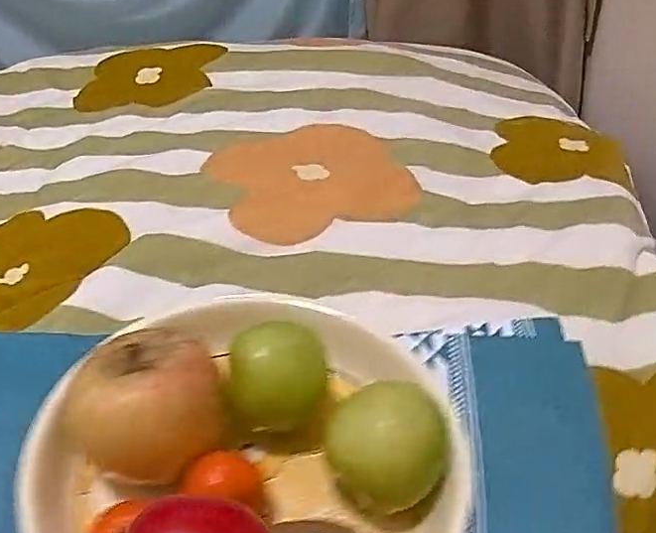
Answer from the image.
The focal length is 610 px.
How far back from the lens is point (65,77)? roughly 1119 millimetres
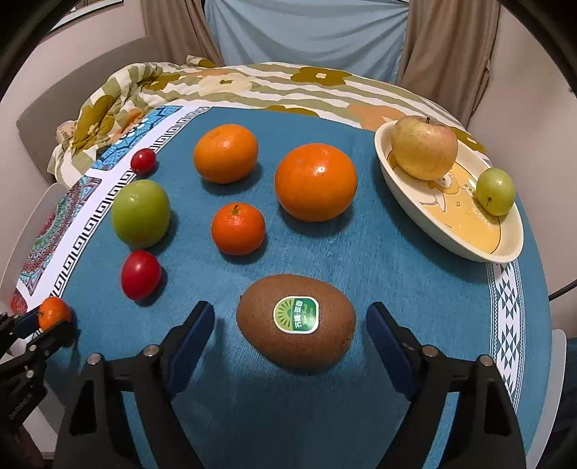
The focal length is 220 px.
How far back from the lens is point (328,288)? roughly 108 millimetres
